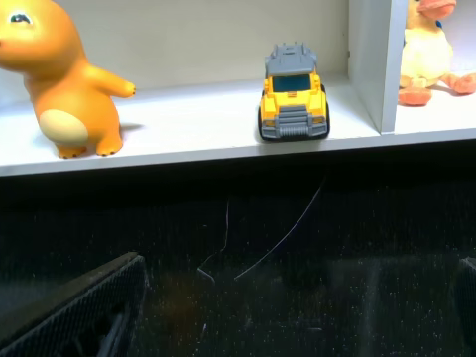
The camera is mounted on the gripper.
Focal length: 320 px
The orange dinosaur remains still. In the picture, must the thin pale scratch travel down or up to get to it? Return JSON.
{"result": "up"}
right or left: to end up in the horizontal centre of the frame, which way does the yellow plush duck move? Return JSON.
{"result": "left"}
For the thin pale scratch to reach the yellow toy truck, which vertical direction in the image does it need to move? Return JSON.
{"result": "up"}
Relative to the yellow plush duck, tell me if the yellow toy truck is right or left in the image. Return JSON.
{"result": "left"}
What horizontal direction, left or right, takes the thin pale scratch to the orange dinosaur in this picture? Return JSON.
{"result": "left"}
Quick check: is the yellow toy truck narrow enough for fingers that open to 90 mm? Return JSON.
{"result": true}
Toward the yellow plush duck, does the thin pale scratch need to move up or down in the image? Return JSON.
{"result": "up"}
